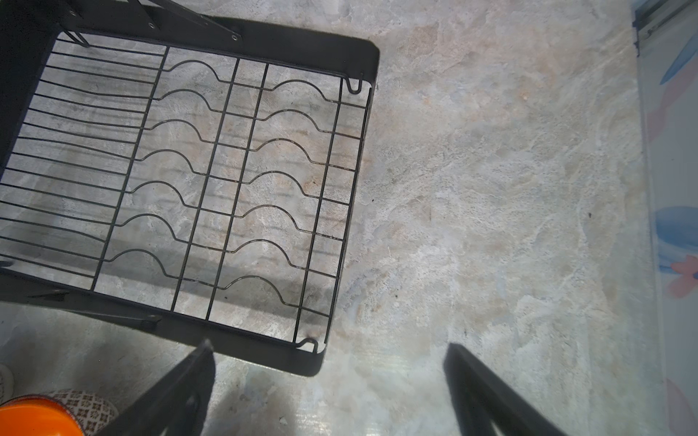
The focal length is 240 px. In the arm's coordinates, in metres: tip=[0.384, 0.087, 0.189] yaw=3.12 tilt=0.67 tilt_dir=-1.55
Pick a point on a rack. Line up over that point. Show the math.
Rack: pixel (183, 142)
Going straight down, the gripper lands at: (332, 302)
Error right in the picture ≈ -0.175 m
Error up in the picture ≈ 0.171 m
Picture right, in the arm's axes = (cos(yaw), sin(yaw)) = (cos(3.12), sin(3.12)) = (-1.000, 0.022)
Picture up, in the arm's axes = (-sin(yaw), cos(yaw)) = (-0.022, -1.000)
Move = error right × picture right + error up × picture up = -0.175 × (-1.000, 0.022) + 0.171 × (-0.022, -1.000) = (0.171, -0.175) m
New position = tip + move = (0.384, 0.087) + (0.171, -0.175) = (0.555, -0.088) m
Length of the move = √(0.171² + (-0.175)²) = 0.245 m
Lined up before moving (within 0.02 m)? 0.245 ≥ 0.02, so no
